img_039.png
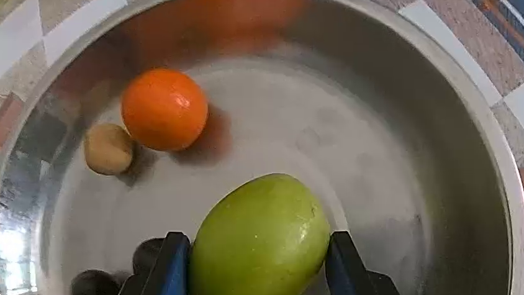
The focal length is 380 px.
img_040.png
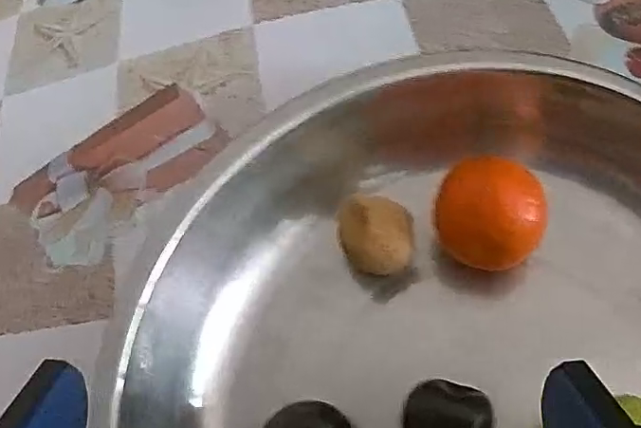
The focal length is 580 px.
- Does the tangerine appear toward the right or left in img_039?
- left
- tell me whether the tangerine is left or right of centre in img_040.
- right
